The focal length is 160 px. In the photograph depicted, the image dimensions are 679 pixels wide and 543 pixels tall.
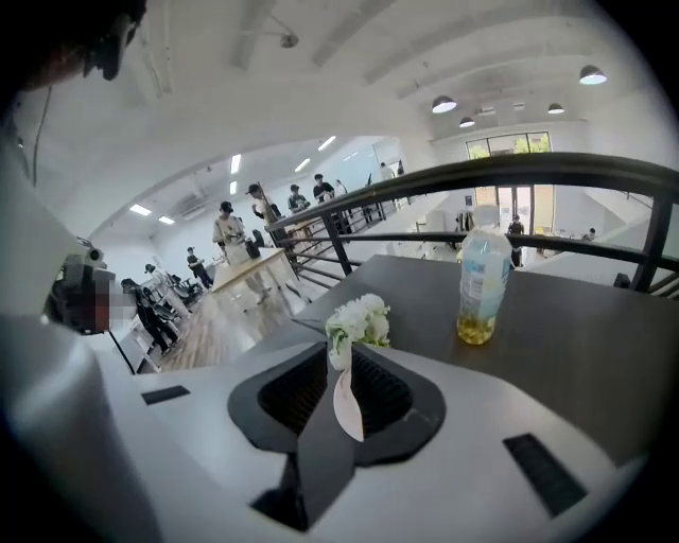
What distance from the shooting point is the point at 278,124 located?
189.1 centimetres

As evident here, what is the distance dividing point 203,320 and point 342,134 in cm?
483.4

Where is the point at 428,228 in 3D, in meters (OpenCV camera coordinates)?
(3.802, -1.676, 6.368)

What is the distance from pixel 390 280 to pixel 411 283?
0.06m

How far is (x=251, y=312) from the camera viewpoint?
2430 millimetres

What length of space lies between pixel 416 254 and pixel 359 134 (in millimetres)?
3495

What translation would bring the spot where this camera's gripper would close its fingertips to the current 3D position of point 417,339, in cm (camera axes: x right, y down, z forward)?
(15.1, 8.3, 16.2)

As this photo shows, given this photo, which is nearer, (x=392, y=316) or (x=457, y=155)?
(x=392, y=316)

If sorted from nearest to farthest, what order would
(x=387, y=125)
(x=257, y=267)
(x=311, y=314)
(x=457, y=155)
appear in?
(x=311, y=314), (x=257, y=267), (x=387, y=125), (x=457, y=155)

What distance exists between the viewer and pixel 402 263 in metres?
0.52

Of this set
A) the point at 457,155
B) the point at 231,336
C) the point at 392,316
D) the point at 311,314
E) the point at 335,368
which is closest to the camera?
the point at 335,368

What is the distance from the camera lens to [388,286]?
17.51 inches

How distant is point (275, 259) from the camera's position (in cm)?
155.5

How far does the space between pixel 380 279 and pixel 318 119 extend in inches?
127.54

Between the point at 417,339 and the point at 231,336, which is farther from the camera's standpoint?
the point at 231,336

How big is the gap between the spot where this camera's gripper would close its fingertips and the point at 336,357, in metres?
0.19

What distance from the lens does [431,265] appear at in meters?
0.45

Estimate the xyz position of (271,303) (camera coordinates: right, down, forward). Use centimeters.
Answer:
(-112.4, 59.7, 245.6)

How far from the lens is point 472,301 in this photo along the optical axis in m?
0.18

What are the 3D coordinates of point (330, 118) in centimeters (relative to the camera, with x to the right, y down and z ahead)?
(-18.5, -279.7, 237.2)

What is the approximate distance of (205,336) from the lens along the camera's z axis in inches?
86.20

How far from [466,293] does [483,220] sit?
0.327ft

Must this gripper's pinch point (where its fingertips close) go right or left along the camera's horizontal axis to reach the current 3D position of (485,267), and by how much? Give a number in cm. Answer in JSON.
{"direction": "right", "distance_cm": 17.1}

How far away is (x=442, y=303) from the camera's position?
0.31m

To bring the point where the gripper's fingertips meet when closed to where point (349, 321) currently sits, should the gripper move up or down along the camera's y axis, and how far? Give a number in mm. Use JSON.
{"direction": "down", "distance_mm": 42}

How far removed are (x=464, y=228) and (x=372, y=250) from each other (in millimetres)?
5111

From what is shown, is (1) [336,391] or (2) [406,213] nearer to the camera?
(1) [336,391]
